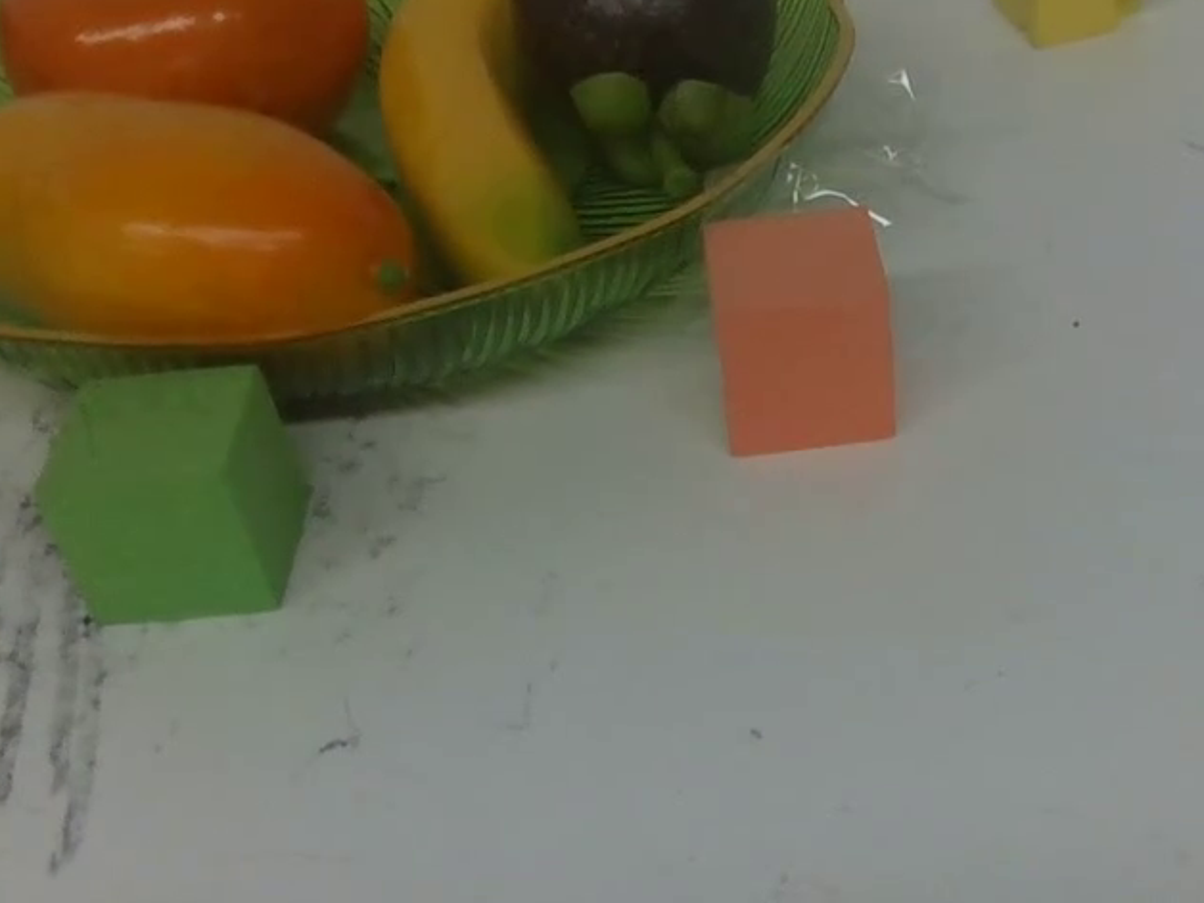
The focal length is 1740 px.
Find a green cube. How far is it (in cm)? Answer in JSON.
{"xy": [171, 493], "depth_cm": 31.4}
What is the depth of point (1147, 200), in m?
0.414
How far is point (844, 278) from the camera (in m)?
0.341
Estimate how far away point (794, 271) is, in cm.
34.4
